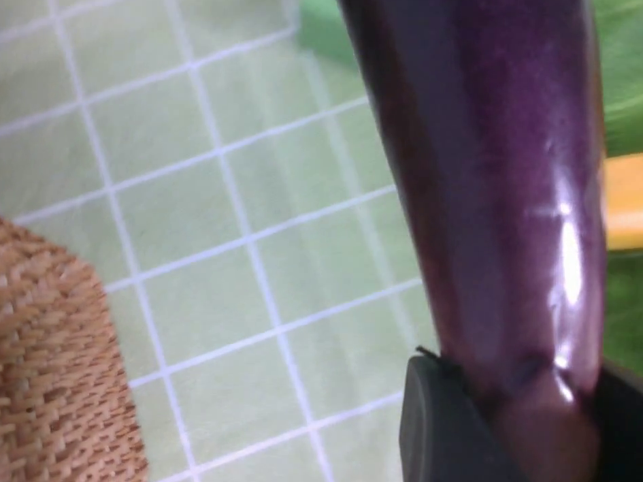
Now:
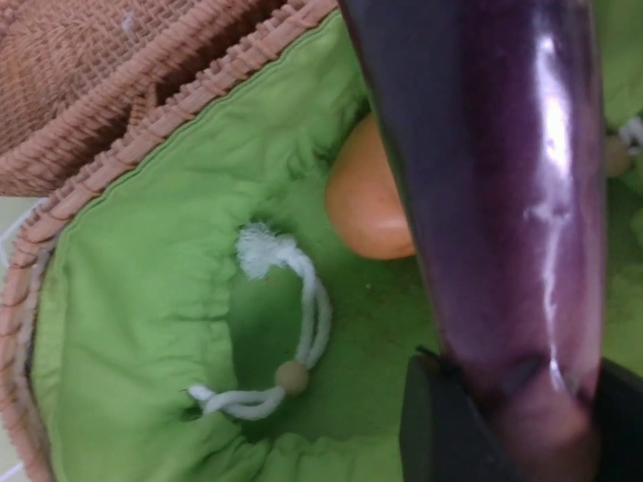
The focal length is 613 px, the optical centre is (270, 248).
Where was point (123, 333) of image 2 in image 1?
out of view
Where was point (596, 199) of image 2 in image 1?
moved
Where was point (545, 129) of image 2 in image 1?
moved
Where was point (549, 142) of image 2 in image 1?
moved
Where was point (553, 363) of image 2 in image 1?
moved
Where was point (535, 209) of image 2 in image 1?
moved
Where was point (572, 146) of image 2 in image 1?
moved
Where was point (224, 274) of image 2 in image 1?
out of view
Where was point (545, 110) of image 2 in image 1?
moved
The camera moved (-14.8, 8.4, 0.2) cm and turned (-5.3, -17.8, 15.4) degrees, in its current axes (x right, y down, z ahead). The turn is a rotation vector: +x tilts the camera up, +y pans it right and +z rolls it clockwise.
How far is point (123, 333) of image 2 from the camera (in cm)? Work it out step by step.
In image 1: out of view, so can't triangulate
Depth by eye ~ 23.0 cm
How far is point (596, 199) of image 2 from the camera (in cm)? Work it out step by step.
In image 1: it moved, so can't triangulate
Depth by eye ~ 9.1 cm
